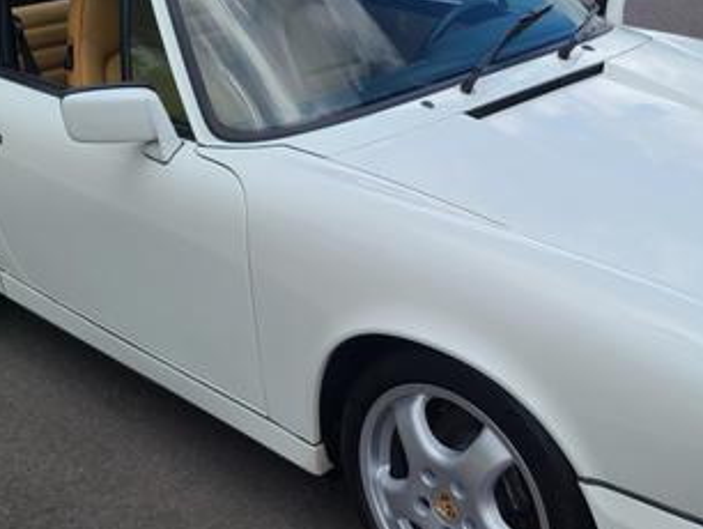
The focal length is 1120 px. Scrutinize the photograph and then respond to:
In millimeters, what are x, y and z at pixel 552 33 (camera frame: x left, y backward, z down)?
(-570, -3149, -654)

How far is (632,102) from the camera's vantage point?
2822 millimetres

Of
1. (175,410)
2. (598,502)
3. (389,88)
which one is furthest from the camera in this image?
(175,410)

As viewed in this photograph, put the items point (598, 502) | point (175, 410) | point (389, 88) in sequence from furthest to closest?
point (175, 410)
point (389, 88)
point (598, 502)

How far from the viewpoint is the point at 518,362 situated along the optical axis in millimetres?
2038

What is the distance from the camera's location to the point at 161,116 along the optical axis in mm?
2693

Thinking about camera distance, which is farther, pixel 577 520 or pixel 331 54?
pixel 331 54

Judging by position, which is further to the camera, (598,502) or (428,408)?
(428,408)

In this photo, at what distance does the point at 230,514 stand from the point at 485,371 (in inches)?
44.2

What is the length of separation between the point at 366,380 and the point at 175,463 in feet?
3.23

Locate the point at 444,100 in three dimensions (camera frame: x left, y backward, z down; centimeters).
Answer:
(-23, -277, -41)

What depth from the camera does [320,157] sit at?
254 centimetres

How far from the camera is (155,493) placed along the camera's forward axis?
306cm

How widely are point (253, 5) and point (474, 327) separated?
1.14 m

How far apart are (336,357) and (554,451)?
1.97 ft

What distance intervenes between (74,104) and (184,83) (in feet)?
0.87

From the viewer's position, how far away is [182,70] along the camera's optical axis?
277cm

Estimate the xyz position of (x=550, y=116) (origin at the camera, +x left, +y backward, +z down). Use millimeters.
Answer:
(-489, -2732, -364)

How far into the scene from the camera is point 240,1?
2829mm

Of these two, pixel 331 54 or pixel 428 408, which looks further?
pixel 331 54

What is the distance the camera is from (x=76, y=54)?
3.32 m

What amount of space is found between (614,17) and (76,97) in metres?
1.72

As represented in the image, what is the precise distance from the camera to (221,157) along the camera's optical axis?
2647mm
